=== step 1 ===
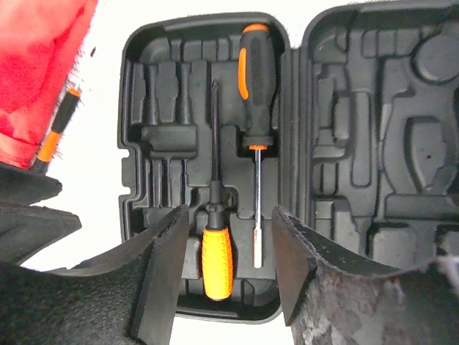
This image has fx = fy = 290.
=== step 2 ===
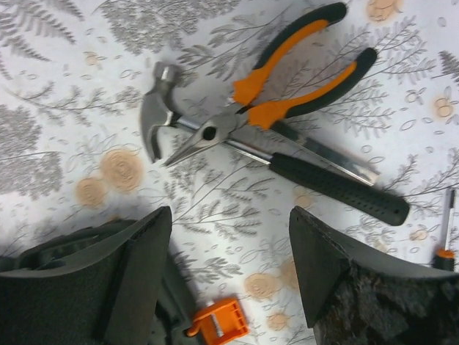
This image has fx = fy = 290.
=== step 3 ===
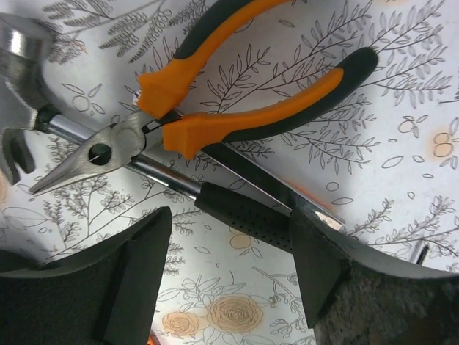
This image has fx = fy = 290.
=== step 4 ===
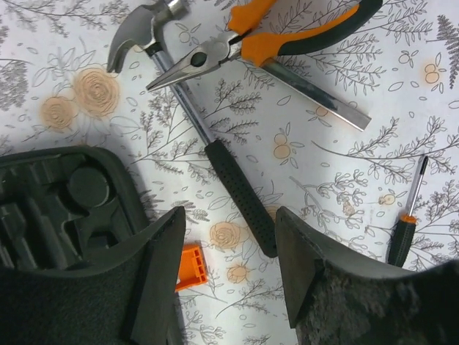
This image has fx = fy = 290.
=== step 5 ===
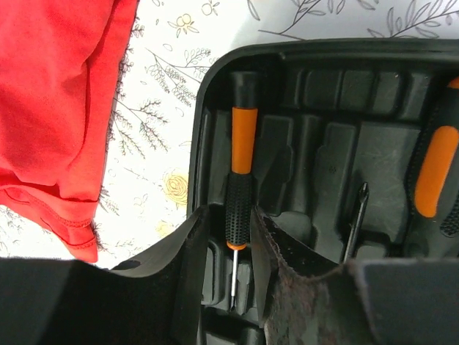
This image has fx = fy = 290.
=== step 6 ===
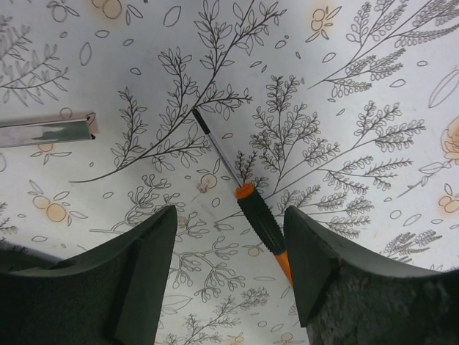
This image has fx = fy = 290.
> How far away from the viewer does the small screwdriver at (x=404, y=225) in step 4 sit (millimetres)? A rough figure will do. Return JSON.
{"value_mm": 223}
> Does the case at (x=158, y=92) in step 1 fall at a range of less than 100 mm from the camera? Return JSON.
{"value": false}
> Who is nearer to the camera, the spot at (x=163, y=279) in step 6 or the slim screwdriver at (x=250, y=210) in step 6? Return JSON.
{"value": "spot at (x=163, y=279) in step 6"}
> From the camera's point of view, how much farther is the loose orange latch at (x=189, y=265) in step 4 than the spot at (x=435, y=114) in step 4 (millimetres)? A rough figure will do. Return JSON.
{"value_mm": 48}
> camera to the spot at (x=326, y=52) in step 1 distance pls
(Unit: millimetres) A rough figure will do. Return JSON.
{"value_mm": 234}
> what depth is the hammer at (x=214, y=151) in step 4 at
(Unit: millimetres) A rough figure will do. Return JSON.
{"value_mm": 219}
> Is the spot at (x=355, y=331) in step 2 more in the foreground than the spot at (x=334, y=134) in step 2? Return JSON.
{"value": true}
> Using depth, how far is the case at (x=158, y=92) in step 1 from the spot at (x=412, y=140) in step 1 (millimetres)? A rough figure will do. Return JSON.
{"value_mm": 211}
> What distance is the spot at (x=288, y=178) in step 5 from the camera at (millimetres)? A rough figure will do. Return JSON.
{"value_mm": 141}
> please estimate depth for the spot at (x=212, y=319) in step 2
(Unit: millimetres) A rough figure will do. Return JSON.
{"value_mm": 270}
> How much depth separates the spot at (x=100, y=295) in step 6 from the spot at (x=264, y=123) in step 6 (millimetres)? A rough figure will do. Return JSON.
{"value_mm": 83}
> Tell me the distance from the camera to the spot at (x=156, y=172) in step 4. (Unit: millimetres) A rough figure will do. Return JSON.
{"value_mm": 244}
